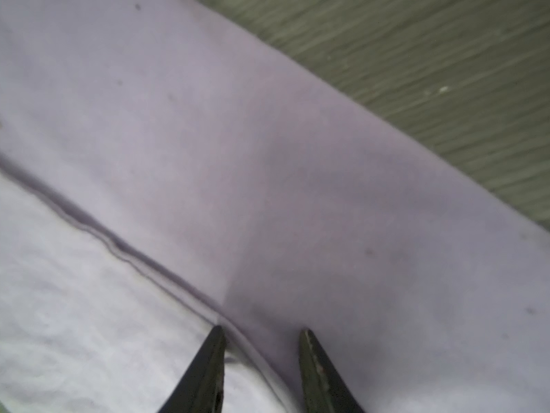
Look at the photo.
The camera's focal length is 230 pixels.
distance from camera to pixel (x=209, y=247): 96 mm.
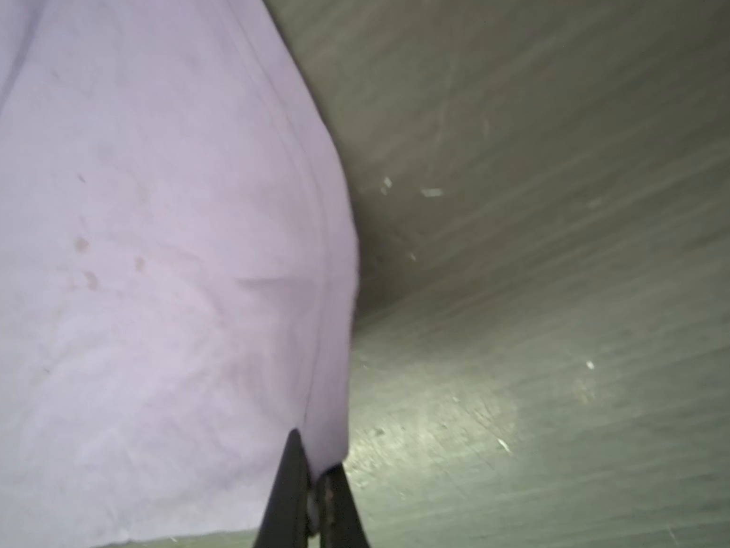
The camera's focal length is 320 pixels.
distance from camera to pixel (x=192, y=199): 141 mm.
